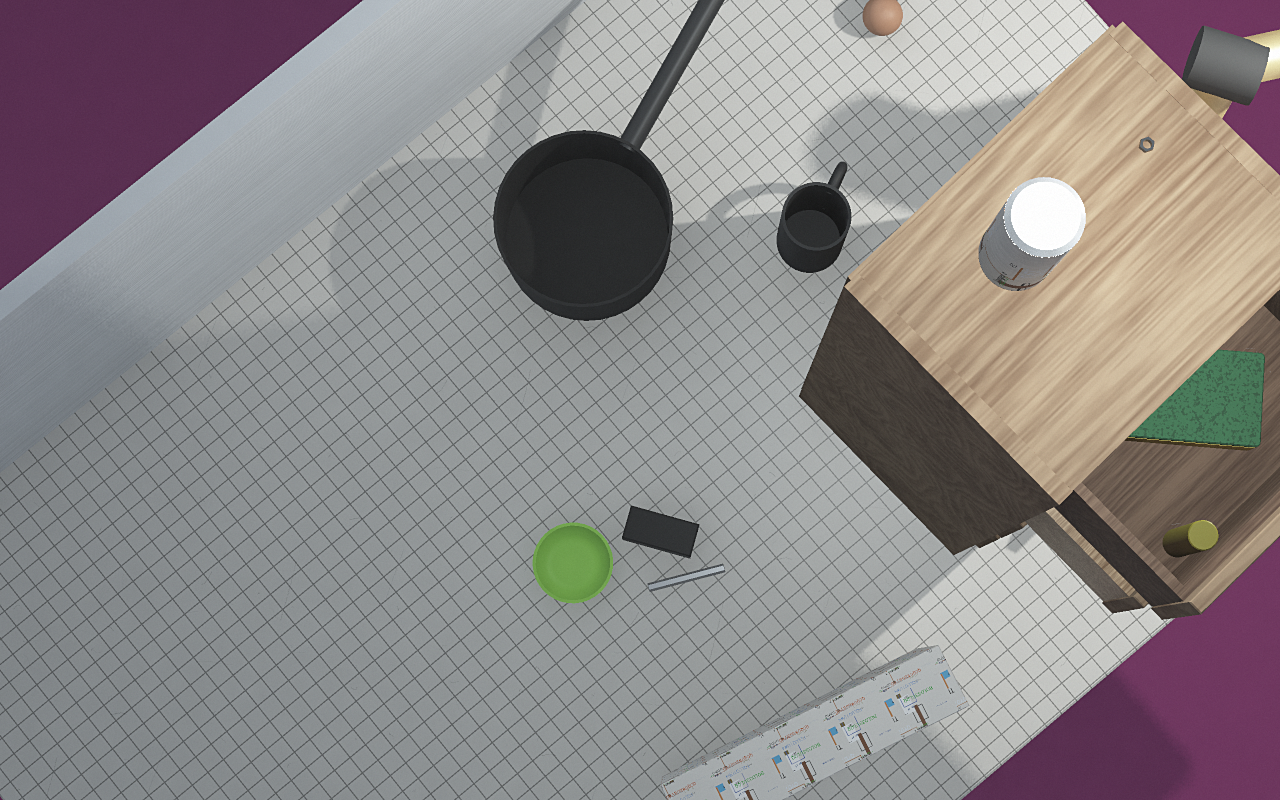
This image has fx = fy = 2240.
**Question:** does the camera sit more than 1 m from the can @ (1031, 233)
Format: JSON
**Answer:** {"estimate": true}

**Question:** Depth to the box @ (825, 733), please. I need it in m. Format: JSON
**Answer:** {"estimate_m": 1.95}

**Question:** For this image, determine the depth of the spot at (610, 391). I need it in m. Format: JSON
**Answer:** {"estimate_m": 2.19}

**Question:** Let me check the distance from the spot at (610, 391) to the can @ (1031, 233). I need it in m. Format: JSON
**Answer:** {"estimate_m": 0.79}

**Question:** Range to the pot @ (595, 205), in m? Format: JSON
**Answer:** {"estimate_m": 2.21}

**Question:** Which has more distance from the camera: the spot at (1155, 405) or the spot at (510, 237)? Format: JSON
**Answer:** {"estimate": "spot at (510, 237)"}

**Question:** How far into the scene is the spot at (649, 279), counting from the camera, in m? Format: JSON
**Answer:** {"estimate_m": 2.11}

